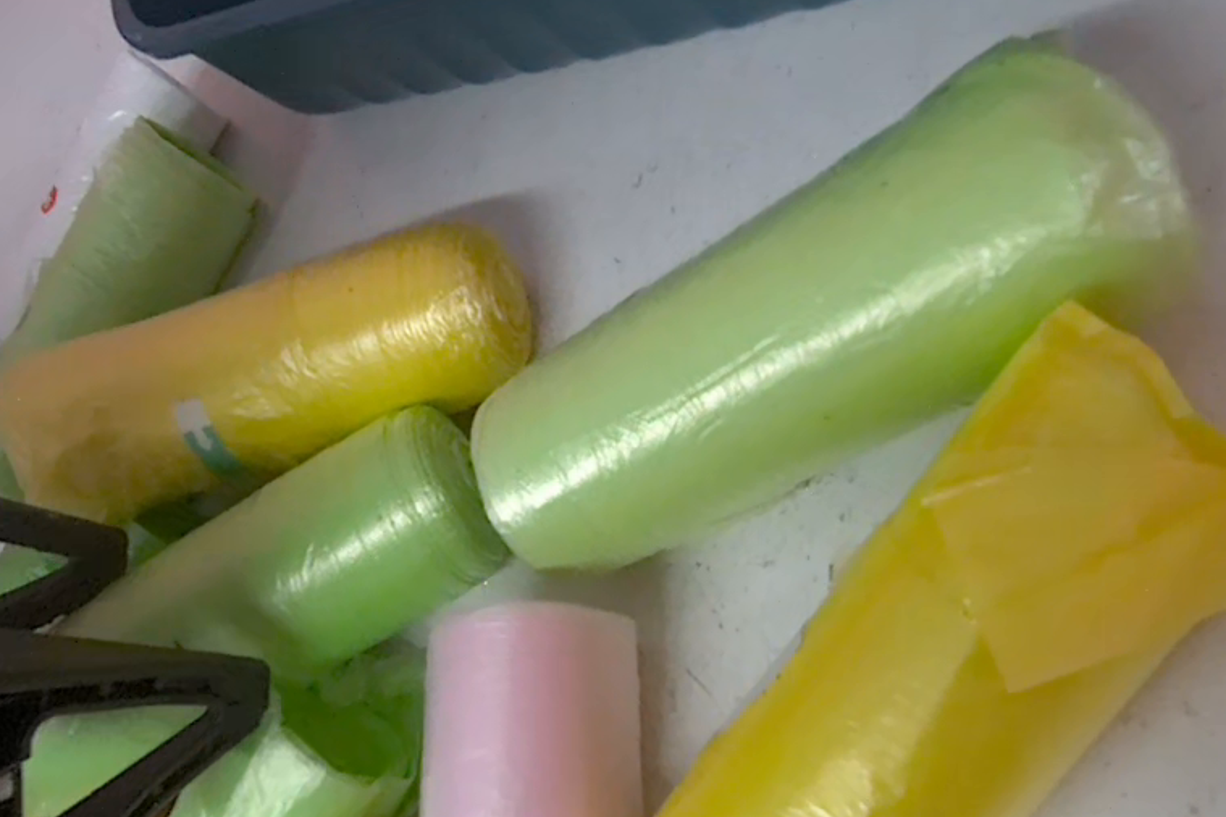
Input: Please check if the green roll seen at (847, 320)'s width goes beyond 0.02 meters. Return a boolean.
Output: True
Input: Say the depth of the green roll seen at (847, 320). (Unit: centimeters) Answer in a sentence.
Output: The green roll seen at (847, 320) lies at roughly 21.8 centimeters from the camera.
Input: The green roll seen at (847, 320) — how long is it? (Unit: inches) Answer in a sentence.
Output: The real-world length of the green roll seen at (847, 320) comes to approximately 6.1 inches.
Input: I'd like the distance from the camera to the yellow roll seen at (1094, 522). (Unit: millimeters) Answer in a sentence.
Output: In this image, the depth of the yellow roll seen at (1094, 522) is roughly 179 millimeters.
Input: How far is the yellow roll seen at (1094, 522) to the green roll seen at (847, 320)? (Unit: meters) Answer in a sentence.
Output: Going straight from the yellow roll seen at (1094, 522) to the green roll seen at (847, 320) covers 0.062 meters.
